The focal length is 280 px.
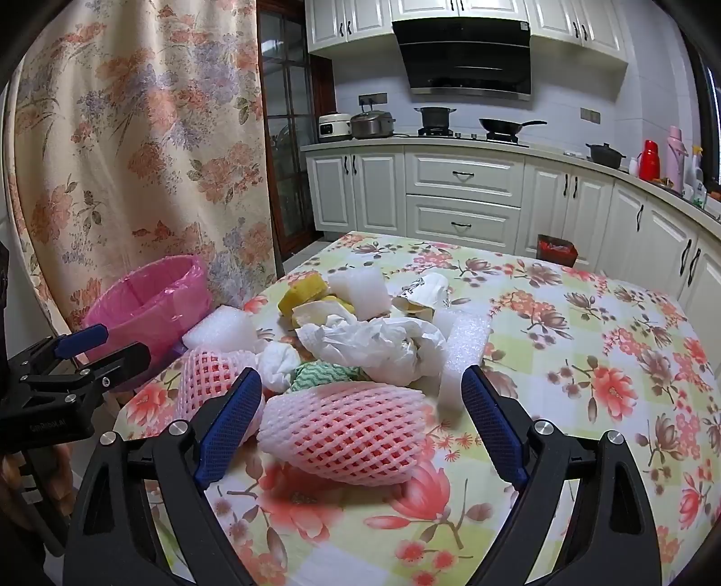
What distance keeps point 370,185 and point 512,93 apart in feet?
4.132

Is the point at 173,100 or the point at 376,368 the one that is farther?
the point at 173,100

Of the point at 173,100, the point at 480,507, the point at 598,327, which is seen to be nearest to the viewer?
the point at 480,507

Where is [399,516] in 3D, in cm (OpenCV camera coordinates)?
(2.7, 15.9, 15.5)

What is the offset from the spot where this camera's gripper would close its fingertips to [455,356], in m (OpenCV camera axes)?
(0.077, 0.013, 0.090)

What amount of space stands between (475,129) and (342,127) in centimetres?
98.0

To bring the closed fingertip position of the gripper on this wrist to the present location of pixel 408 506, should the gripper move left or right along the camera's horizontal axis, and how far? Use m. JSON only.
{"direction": "right", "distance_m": 0.033}

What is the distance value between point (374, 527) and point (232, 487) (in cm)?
12.2

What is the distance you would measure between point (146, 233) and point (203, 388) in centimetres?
44.8

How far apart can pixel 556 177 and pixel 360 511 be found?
5.570ft

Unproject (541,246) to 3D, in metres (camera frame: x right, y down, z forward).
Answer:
(0.966, -0.275, 1.254)

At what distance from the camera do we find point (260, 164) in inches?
25.74

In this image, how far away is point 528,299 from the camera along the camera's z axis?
35.8 centimetres

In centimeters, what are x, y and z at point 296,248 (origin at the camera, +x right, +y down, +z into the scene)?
(-52.2, -39.4, 213.8)

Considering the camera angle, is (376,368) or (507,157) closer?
(376,368)

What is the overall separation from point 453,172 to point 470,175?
0.334ft

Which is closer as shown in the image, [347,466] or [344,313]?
[347,466]

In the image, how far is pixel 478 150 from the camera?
1.321 m

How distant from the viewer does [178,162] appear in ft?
1.409

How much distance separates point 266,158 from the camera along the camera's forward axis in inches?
69.55

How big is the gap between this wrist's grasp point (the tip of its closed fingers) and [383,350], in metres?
0.080

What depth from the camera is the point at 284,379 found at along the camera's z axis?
24.1 cm

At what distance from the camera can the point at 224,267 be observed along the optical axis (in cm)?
60.4

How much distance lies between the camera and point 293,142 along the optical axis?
195.3 cm

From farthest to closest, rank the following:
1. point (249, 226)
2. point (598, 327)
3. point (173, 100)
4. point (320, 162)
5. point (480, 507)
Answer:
1. point (320, 162)
2. point (249, 226)
3. point (173, 100)
4. point (598, 327)
5. point (480, 507)

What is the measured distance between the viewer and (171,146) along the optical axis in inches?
15.75

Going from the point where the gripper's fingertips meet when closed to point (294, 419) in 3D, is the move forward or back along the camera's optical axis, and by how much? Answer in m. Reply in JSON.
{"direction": "forward", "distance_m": 0.046}
